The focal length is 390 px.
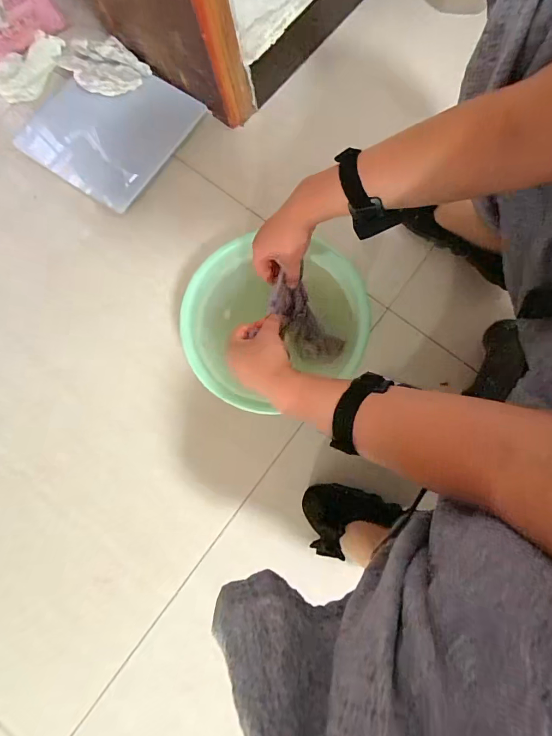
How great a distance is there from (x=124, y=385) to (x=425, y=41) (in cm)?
89.2

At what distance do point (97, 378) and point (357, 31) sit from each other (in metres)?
0.811

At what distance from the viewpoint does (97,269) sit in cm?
70.7

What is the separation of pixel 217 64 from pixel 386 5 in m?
0.419

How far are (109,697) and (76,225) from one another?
709 mm

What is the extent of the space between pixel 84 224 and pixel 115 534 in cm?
51.9

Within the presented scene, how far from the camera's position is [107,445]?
68.1 centimetres

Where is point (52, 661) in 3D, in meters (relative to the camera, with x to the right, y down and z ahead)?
(-0.305, 0.398, 0.641)

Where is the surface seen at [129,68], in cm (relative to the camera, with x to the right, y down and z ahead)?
(-26.3, -54.9, 68.1)

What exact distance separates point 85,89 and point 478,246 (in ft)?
2.365

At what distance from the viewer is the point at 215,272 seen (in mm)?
571

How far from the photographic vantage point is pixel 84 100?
692mm

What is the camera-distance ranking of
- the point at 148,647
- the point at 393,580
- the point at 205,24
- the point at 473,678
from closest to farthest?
the point at 473,678 < the point at 393,580 < the point at 205,24 < the point at 148,647

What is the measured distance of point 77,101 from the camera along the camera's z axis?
69.9cm

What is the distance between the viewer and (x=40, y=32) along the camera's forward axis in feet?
2.304

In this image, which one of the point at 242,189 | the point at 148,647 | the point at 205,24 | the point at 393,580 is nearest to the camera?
the point at 393,580

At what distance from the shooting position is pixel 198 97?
2.226 feet

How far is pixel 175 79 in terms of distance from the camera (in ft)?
2.216

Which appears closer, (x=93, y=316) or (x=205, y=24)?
(x=205, y=24)

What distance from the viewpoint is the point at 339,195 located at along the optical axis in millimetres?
388

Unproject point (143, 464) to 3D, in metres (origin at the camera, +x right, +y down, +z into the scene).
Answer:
(-0.204, 0.143, 0.675)

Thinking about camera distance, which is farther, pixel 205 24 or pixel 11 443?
pixel 11 443

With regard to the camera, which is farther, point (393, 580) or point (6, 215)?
point (6, 215)
